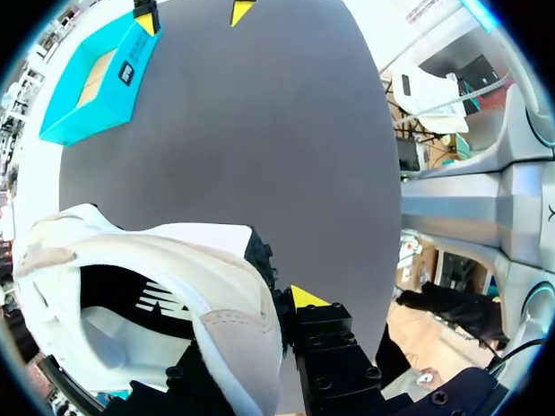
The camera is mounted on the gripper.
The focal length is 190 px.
i need the depth for point (x=240, y=66)
(in m) Use a full sentence.
Seen from the camera, point (x=240, y=66) lies at a depth of 0.342 m.
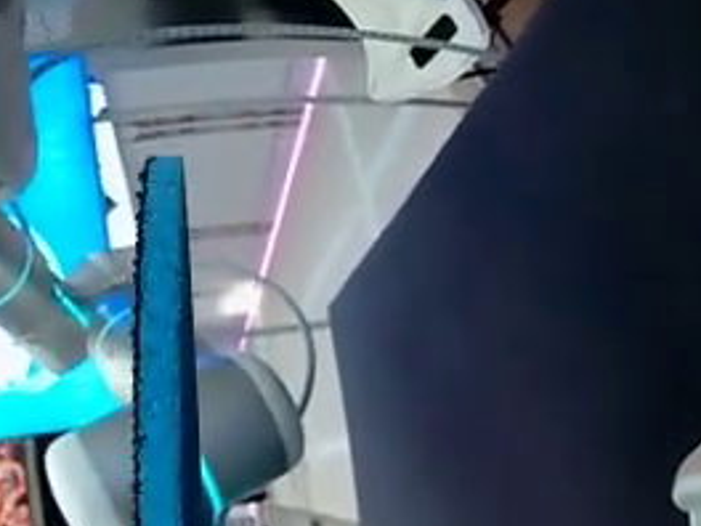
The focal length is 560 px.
i need the depth for point (x=59, y=171)
(in m) Use a full sentence.
Seen from the camera, point (x=59, y=171) lies at a depth of 1.261 m.
